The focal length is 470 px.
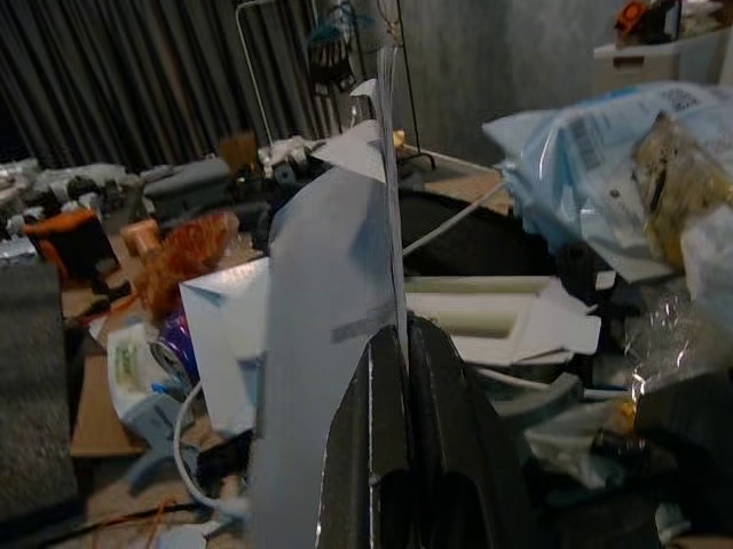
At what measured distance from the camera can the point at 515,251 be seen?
0.31 metres

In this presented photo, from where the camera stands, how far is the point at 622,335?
0.22 m

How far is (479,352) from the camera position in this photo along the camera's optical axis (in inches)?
8.78

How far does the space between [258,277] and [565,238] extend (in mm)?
187

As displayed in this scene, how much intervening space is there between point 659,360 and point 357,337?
14.4 cm

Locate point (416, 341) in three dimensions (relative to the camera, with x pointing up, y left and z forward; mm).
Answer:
(-13, -10, 91)

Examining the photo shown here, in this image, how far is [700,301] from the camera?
0.17 metres

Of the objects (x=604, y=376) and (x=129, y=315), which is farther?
(x=129, y=315)

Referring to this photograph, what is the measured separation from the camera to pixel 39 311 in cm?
35.1

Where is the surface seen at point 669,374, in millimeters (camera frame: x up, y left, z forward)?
(-41, -124, 189)

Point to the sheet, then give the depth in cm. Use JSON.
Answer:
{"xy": [333, 287], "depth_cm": 14.8}

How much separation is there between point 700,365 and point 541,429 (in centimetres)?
7.0

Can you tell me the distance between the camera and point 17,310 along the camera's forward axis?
0.35 meters

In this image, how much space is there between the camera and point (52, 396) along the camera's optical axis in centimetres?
29.5

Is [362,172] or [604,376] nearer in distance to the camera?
[362,172]

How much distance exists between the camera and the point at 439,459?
0.07m

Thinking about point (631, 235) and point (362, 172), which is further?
point (631, 235)

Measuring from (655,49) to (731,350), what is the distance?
109.1 cm
